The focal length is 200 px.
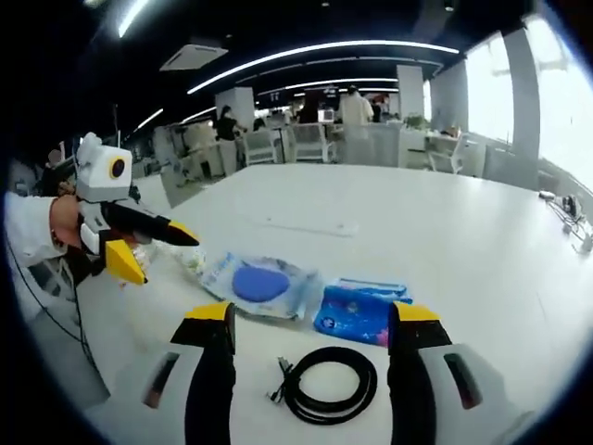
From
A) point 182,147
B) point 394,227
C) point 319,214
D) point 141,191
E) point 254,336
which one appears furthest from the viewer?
point 182,147

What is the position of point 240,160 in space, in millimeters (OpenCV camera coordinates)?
(-1288, -1067, 3539)

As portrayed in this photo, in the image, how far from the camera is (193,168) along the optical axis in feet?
13.668

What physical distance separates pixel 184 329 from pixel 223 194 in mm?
777

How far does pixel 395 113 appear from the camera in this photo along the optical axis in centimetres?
483.7

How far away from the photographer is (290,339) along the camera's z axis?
0.758ft

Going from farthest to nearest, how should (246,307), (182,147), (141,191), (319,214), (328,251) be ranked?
(182,147) > (141,191) > (319,214) > (328,251) > (246,307)

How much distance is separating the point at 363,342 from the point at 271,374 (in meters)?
0.128

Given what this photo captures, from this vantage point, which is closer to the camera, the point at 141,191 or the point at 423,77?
the point at 141,191

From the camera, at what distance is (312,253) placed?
0.395 m

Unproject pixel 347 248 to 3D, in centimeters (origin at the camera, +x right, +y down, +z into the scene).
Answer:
(8.4, 6.8, 39.6)

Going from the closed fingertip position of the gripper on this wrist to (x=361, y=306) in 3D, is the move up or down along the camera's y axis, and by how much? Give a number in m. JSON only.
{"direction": "down", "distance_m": 0.073}

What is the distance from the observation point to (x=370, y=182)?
0.726 m

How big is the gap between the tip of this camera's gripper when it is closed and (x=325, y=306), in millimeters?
154

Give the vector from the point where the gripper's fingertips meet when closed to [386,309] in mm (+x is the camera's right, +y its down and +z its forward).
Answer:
(100, 75, 108)

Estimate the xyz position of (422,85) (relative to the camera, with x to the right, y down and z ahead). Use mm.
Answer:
(3211, -3644, 3876)

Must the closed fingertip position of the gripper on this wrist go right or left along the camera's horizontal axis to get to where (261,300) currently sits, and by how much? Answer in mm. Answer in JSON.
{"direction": "left", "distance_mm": 83}

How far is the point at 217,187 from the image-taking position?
0.869 m

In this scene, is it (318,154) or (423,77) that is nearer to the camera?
(318,154)

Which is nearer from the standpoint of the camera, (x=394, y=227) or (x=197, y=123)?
(x=394, y=227)

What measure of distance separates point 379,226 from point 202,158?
4.969 m

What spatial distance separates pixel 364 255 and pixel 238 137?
3597 millimetres

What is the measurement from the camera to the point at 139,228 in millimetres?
179

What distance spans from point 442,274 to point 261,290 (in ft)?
1.067

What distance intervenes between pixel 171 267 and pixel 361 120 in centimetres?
253.9

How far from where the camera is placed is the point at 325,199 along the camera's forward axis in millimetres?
617

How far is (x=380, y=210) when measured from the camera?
521 millimetres
